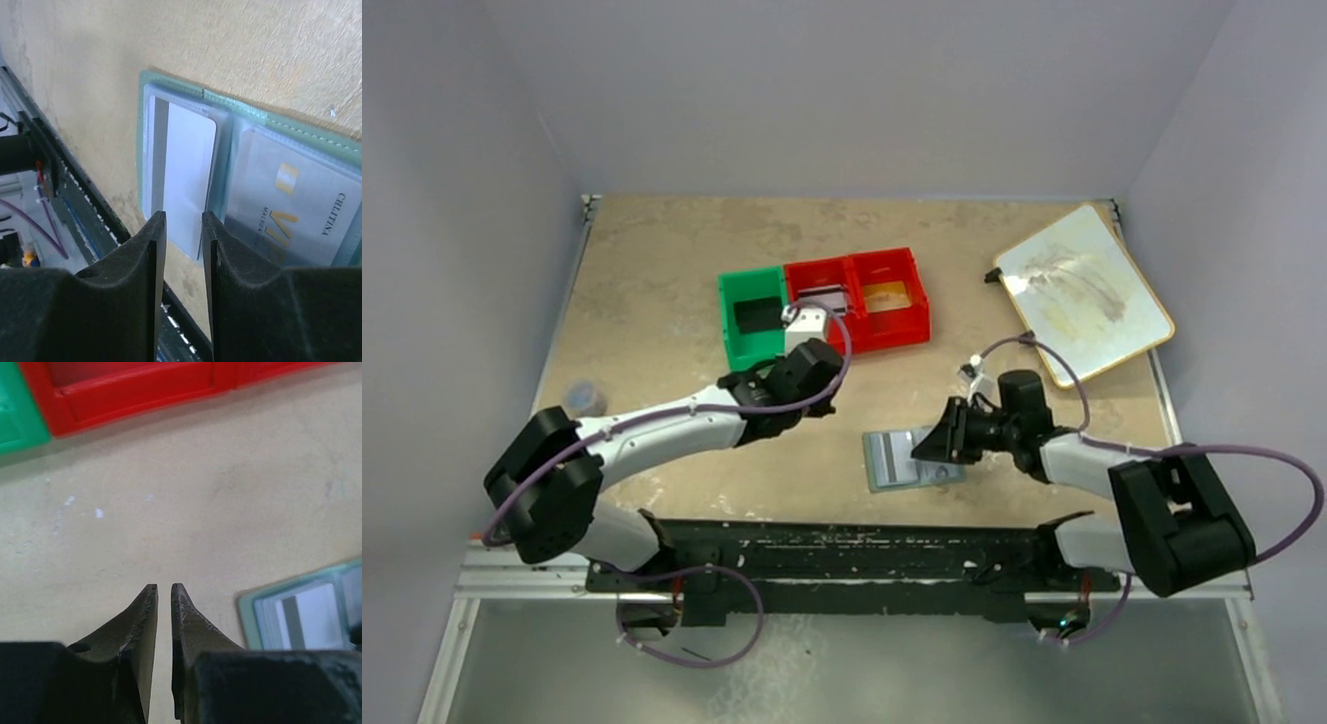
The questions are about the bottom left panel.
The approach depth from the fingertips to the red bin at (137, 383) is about 10.2 centimeters.
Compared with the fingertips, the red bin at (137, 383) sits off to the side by 1.6 centimeters to the left.
